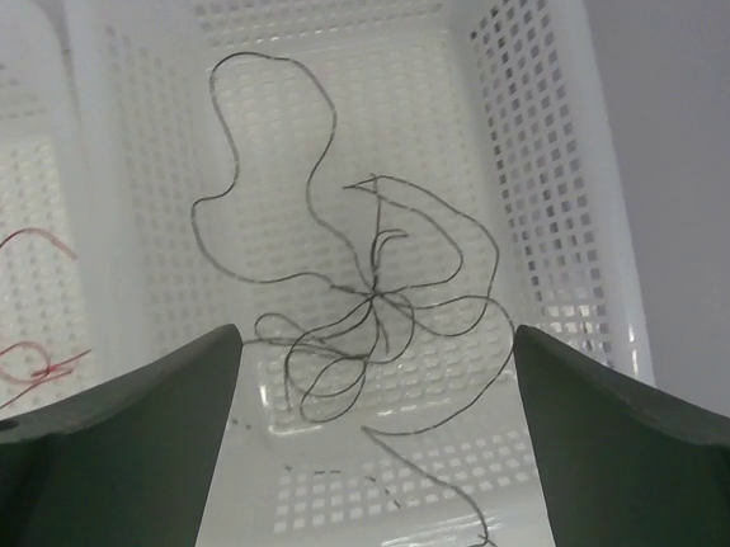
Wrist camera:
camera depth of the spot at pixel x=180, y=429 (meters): 0.11
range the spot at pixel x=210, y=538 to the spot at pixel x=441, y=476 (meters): 0.13
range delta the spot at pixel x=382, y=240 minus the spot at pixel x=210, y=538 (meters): 0.11
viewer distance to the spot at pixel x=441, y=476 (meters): 0.28
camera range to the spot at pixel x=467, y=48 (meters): 0.36
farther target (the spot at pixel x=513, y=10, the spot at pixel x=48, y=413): spot at pixel x=513, y=10
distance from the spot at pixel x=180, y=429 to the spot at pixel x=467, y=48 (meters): 0.34
